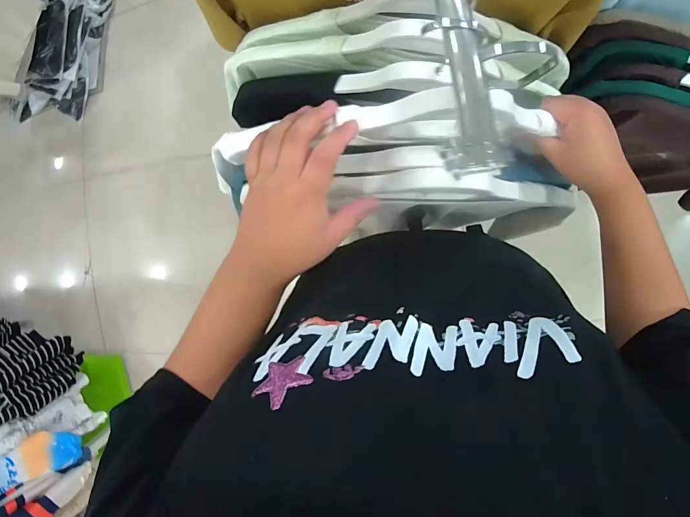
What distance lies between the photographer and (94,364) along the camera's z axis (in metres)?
1.706

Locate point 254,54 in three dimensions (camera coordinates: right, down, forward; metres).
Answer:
(-0.110, -0.247, 0.433)

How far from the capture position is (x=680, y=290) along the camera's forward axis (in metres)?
0.300

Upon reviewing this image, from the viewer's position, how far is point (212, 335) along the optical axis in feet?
1.175

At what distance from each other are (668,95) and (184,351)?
710 millimetres

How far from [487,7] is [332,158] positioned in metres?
0.300

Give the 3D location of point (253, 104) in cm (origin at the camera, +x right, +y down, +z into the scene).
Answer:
(-12.2, -20.4, 49.4)

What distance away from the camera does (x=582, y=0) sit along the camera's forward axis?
333 mm

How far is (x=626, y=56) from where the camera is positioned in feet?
1.450

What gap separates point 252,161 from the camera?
0.352m

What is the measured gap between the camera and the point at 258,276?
35.9 cm

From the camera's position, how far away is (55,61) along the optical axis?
3.943 feet

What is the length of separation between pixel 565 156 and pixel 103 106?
1914 millimetres

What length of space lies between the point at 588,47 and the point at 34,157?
2.242 meters

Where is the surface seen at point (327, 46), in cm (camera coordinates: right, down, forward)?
(-2.0, -23.1, 39.4)

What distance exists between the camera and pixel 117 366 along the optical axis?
1.703 meters
